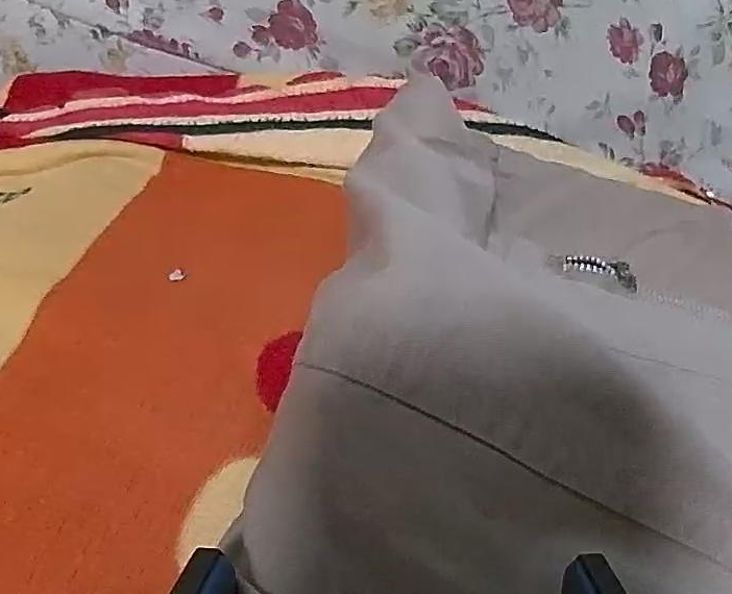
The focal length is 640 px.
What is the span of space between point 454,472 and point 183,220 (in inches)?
6.30

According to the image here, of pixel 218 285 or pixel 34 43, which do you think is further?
pixel 34 43

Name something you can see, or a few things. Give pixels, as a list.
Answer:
- beige zip jacket [665, 481]

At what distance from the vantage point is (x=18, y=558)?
0.130m

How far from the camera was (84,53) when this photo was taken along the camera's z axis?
0.307m

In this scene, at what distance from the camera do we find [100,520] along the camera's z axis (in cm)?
14.0

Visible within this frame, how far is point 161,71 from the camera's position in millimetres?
304

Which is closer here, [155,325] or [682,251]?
[155,325]

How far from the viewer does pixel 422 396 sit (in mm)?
126

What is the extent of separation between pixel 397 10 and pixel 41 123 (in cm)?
17.6

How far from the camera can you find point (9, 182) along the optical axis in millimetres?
261

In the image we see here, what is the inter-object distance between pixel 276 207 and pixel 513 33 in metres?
0.132

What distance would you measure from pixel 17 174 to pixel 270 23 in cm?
13.6

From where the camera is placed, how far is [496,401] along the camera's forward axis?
0.123 meters

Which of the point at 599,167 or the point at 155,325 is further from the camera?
the point at 599,167

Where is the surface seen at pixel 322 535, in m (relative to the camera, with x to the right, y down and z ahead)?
(-0.008, 0.044, 0.113)

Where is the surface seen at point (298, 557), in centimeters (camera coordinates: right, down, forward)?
(-1.3, 4.8, 11.1)

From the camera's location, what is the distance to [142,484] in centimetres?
14.9
